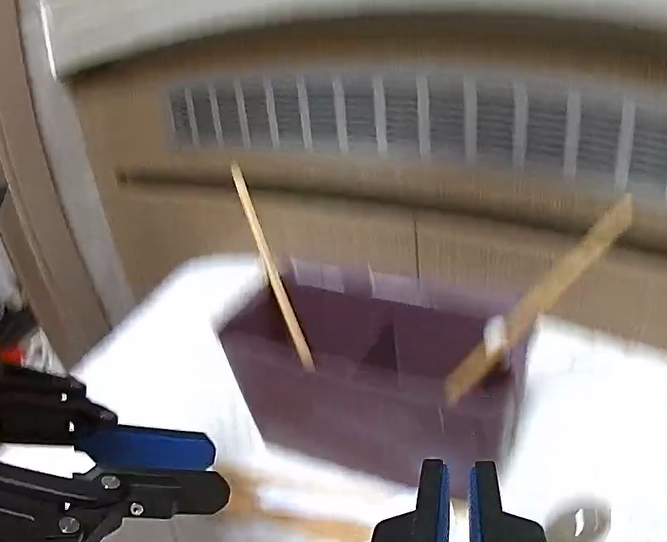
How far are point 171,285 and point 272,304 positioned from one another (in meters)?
0.270

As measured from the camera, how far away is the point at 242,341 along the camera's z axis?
300mm

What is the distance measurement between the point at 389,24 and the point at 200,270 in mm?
353

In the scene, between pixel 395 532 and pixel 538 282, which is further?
pixel 538 282

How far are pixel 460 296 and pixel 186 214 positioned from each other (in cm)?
40.0

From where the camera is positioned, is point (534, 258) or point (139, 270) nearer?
point (534, 258)

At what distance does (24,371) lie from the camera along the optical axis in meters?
0.195

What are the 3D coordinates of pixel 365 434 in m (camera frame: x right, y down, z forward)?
(0.017, 0.096, 0.289)

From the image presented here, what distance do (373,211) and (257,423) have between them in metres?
0.211

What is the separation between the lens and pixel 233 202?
0.541 meters

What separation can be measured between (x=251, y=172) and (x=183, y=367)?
0.646ft

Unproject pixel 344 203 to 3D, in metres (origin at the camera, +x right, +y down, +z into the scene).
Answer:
(0.009, -0.062, 0.471)

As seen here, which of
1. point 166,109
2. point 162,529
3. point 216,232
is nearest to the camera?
point 162,529

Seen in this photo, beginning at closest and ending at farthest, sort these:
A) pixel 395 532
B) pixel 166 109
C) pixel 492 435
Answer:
pixel 395 532, pixel 492 435, pixel 166 109

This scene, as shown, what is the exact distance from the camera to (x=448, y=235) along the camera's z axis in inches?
16.35

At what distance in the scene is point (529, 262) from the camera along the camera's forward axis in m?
0.383

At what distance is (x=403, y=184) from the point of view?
0.411 meters

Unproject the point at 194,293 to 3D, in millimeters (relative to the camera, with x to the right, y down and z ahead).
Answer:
(-155, 21, 551)

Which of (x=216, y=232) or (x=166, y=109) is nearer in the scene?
(x=166, y=109)

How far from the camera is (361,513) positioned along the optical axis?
29.5cm

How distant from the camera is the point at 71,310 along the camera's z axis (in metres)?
0.671

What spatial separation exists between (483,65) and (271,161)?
8.81 inches

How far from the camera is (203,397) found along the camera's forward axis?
0.413 m
